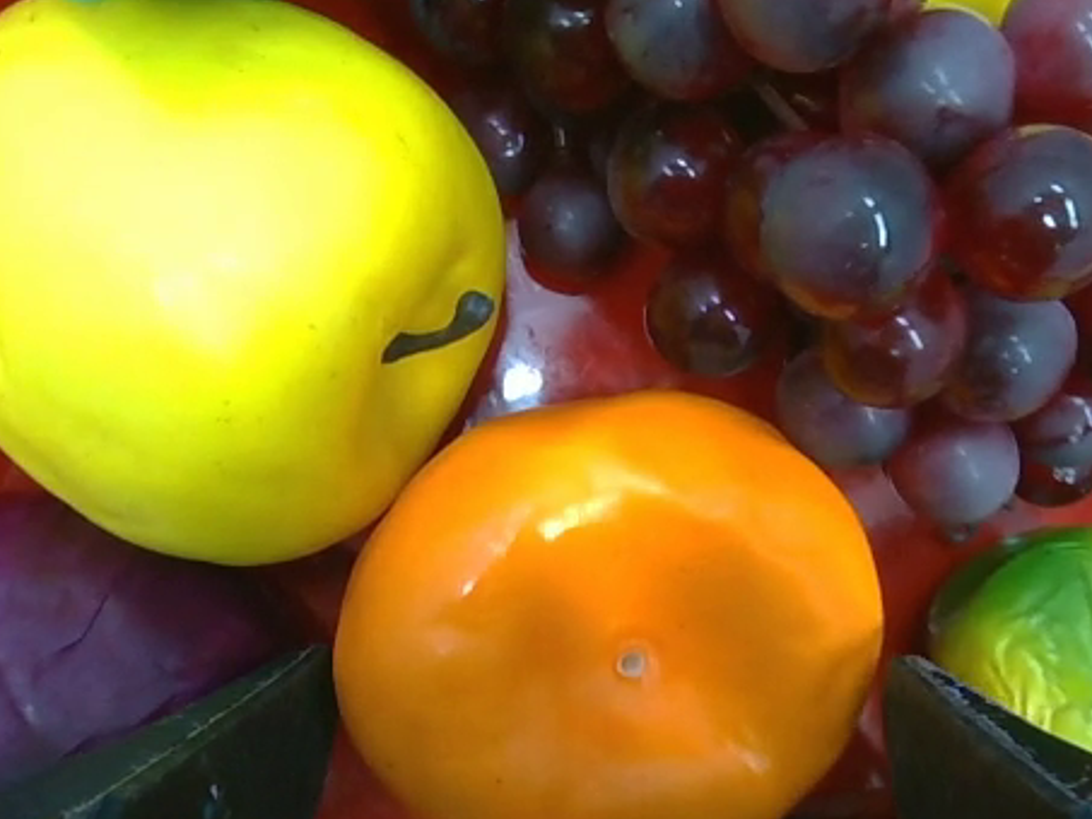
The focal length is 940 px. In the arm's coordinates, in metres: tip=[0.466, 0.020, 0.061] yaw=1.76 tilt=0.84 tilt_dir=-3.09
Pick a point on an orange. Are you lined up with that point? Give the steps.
Orange: at (611, 629)
Where the gripper would land if lowered vertically: (604, 685)
Error right in the picture ≈ -0.003 m
Error up in the picture ≈ 0.012 m
Picture right, in the arm's axes = (cos(yaw), sin(yaw)) = (cos(1.76), sin(1.76)) = (-0.188, 0.982)
Picture up, in the arm's axes = (-sin(yaw), cos(yaw)) = (-0.982, -0.188)
Move = error right * picture right + error up * picture up = -0.003 * (-0.188, 0.982) + 0.012 * (-0.982, -0.188) = (-0.011, -0.005) m
Target = tip + move = (0.466, 0.020) + (-0.011, -0.005) = (0.455, 0.015) m
Distance to move = sqrt((-0.011)^2 + (-0.005)^2) = 0.012 m
Lined up (within 0.02 m)? 0.012 < 0.02, so yes
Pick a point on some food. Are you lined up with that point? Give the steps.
Food: at (198, 275)
Where the gripper would land if lowered vertically: (604, 685)
Error right in the picture ≈ -0.051 m
Error up in the picture ≈ 0.054 m
Picture right, in the arm's axes = (cos(yaw), sin(yaw)) = (cos(1.76), sin(1.76)) = (-0.188, 0.982)
Picture up, in the arm's axes = (-sin(yaw), cos(yaw)) = (-0.982, -0.188)
Move = error right * picture right + error up * picture up = -0.051 * (-0.188, 0.982) + 0.054 * (-0.982, -0.188) = (-0.043, -0.060) m
Target = tip + move = (0.466, 0.020) + (-0.043, -0.060) = (0.423, -0.040) m
Distance to move = sqrt((-0.043)^2 + (-0.060)^2) = 0.074 m
Lined up (within 0.02 m)? 0.074 >= 0.02, so no
